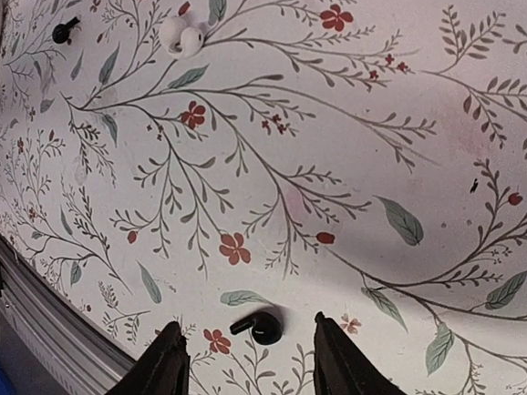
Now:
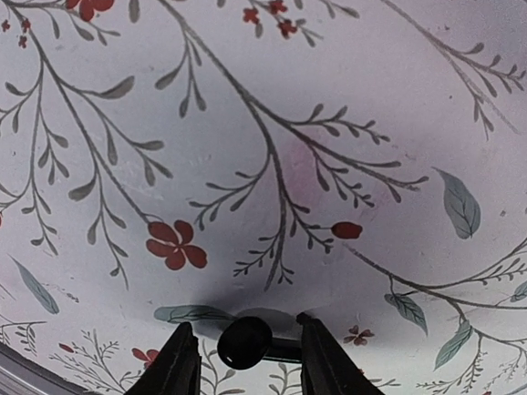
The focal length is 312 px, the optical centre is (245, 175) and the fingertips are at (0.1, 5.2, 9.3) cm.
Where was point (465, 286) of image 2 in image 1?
[428, 287]
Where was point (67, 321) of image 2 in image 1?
[164, 309]
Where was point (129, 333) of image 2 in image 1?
[204, 316]
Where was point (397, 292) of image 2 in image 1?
[370, 287]
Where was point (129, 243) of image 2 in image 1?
[210, 248]
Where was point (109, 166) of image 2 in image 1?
[203, 203]
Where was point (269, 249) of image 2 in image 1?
[283, 250]
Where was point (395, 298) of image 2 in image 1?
[369, 291]
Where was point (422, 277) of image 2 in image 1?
[386, 275]
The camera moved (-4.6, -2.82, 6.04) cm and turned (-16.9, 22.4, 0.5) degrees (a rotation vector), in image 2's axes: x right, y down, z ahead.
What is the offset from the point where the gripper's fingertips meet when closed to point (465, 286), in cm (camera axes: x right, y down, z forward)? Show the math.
In image 1: (428, 287)
Lens distortion: too large to triangulate
Depth by eye ≈ 8.2 cm
Right of the camera ≈ 7.4 cm
Down from the camera ≈ 3.7 cm
From the fingertips = (right, down, depth) - fingertips = (7.4, 3.7, 8.2) - (0.1, 5.2, 9.3) = (7.3, -1.5, -1.1) cm
Between the fingers? no
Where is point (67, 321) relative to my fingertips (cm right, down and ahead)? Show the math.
In image 1: (164, 309)
Lens distortion: too large to triangulate
Depth by eye ≈ 10.8 cm
Right of the camera ≈ -7.6 cm
Down from the camera ≈ 6.3 cm
From the fingertips = (right, down, depth) - fingertips = (-7.6, 6.3, 10.8) - (0.1, 5.2, 9.3) = (-7.7, 1.1, 1.5) cm
Between the fingers? no
